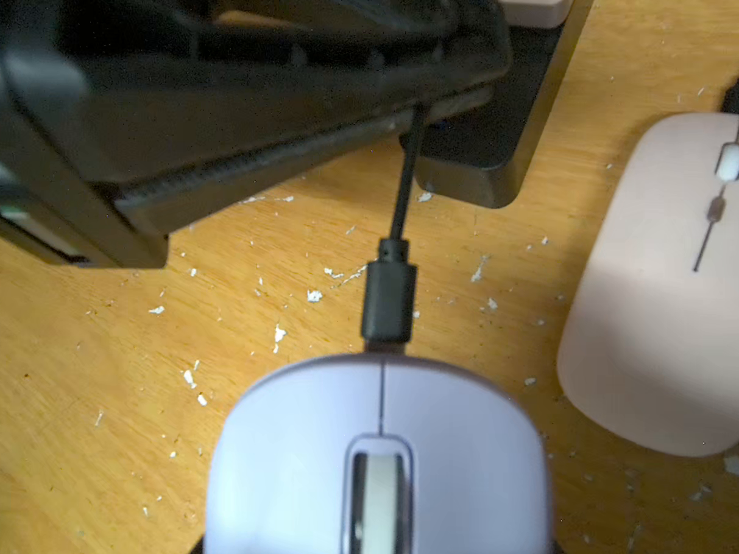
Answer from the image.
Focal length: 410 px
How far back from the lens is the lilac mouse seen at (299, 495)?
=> 2.5in
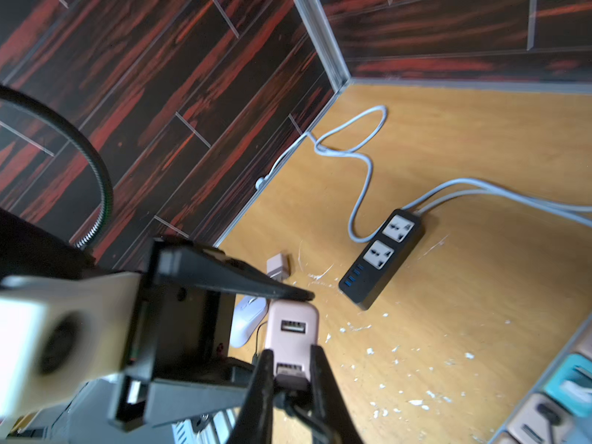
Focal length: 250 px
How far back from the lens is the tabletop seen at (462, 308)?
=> 13.0in
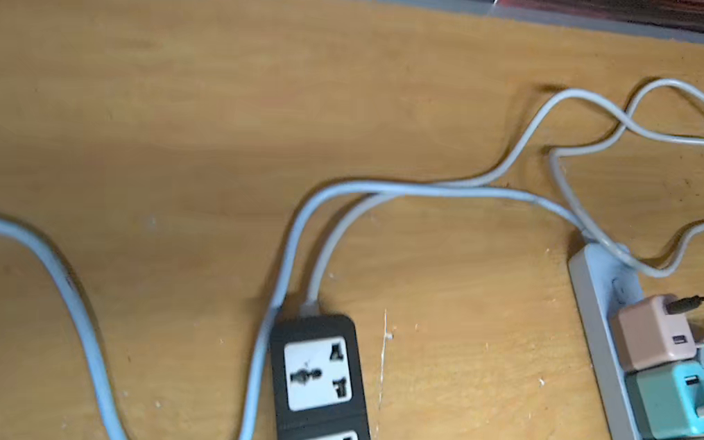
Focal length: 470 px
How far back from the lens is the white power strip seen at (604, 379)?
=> 11.9in
